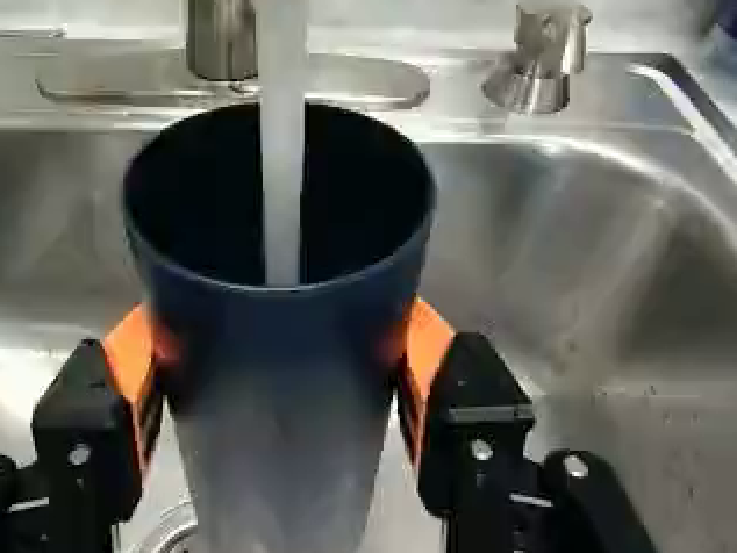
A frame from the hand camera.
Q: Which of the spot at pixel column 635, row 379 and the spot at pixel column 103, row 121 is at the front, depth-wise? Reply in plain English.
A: Measured from the camera, the closer of the spot at pixel column 635, row 379 and the spot at pixel column 103, row 121 is the spot at pixel column 103, row 121.
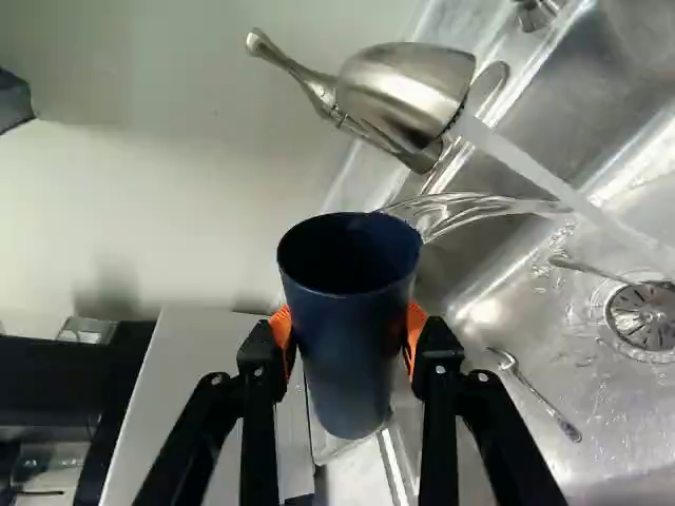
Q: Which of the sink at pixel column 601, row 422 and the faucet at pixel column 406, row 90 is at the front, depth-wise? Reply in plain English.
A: Measured from the camera, the closer of the sink at pixel column 601, row 422 and the faucet at pixel column 406, row 90 is the faucet.
